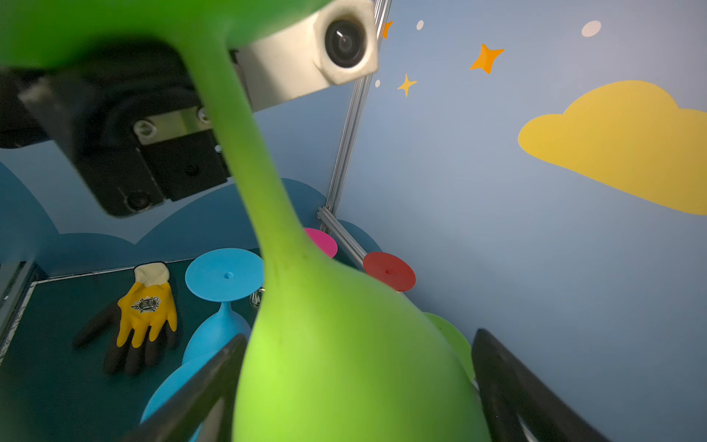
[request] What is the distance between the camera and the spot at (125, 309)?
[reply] 47.4 centimetres
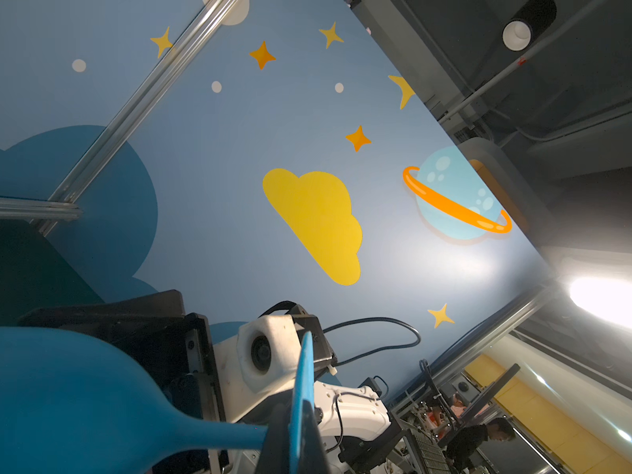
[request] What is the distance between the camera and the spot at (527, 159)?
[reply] 254.6 centimetres
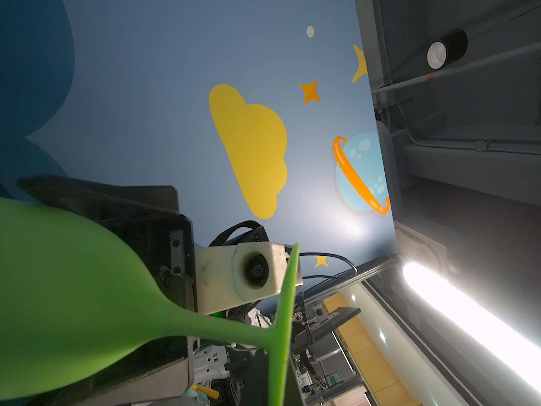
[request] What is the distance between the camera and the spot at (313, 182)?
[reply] 70.4 centimetres
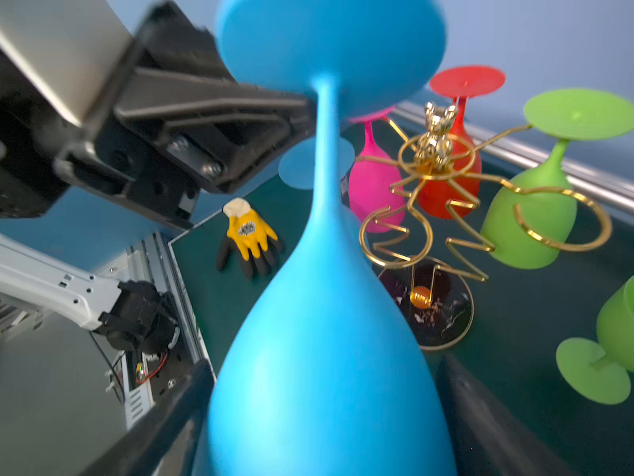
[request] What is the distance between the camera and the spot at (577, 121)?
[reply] 21.6 centimetres
